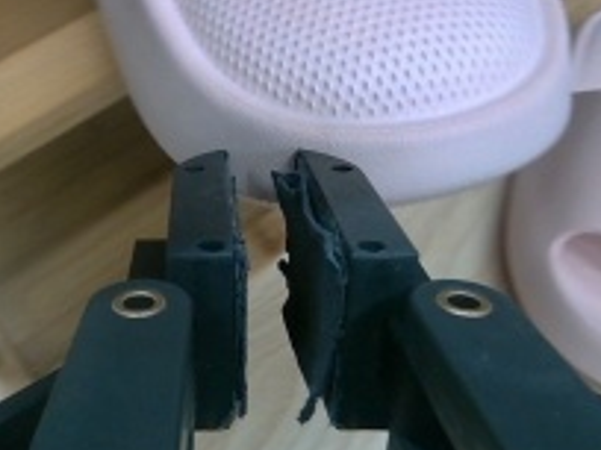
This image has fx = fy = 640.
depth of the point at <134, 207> 33.7 centimeters
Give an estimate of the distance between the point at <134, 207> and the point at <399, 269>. 27.3 centimeters
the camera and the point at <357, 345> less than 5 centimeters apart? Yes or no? no
